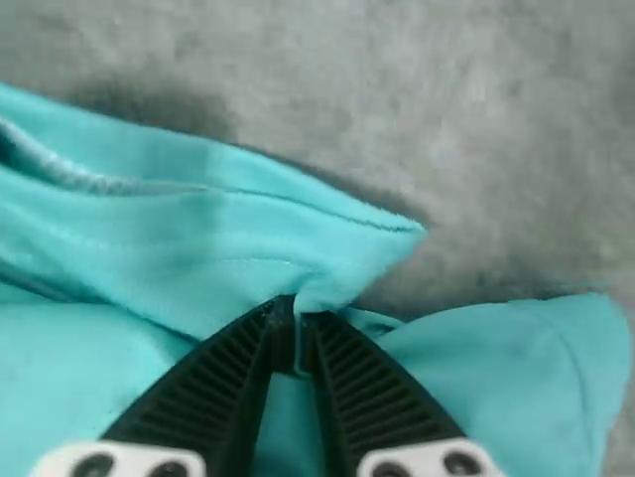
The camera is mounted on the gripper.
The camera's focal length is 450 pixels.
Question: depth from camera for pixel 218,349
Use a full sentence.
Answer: Along the camera's viewing axis, pixel 218,349 is 4 in out.

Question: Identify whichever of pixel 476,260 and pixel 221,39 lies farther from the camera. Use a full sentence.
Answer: In terms of distance to the camera, between pixel 476,260 and pixel 221,39 the larger belongs to pixel 476,260.

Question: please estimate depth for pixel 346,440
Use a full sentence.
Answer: The range from the camera to pixel 346,440 is 3 in.

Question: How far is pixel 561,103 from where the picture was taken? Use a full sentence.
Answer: From the lens, pixel 561,103 is about 4 in away.

